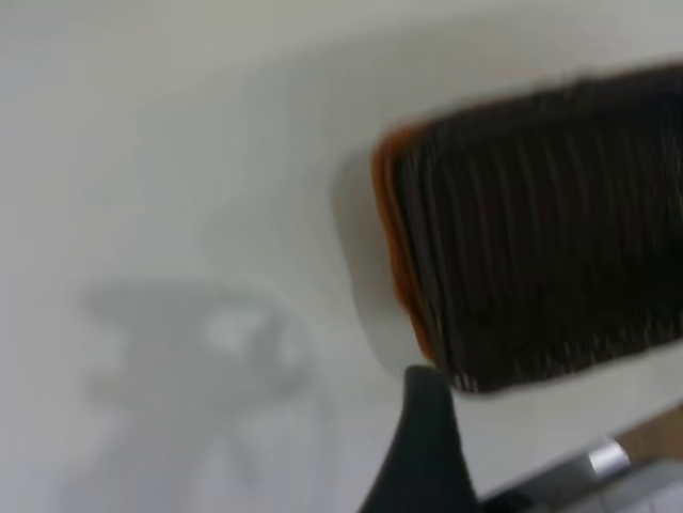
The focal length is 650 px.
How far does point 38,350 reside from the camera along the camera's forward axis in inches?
20.13

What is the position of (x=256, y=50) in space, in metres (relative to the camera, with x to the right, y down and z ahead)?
(-0.079, -0.183, 0.564)

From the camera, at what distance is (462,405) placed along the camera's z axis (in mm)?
575

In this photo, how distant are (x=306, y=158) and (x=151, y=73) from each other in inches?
5.71

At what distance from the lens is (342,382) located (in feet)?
1.825

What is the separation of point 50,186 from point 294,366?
0.242 m

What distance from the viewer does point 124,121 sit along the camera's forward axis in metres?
0.538

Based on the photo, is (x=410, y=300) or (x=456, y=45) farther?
(x=456, y=45)

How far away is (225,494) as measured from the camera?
0.531 m

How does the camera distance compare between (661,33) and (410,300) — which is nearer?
(410,300)

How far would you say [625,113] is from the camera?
20.22 inches

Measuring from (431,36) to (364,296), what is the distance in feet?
0.803

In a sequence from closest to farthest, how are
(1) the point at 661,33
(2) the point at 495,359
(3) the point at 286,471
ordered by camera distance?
(2) the point at 495,359, (3) the point at 286,471, (1) the point at 661,33

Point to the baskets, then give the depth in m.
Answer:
[544,224], 0.498 m

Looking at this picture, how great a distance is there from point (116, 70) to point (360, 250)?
0.250 metres

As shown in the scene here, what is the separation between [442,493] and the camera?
85 millimetres

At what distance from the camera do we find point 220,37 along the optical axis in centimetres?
55.9

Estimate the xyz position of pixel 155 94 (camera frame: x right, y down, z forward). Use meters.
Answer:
(-0.160, -0.140, 0.544)
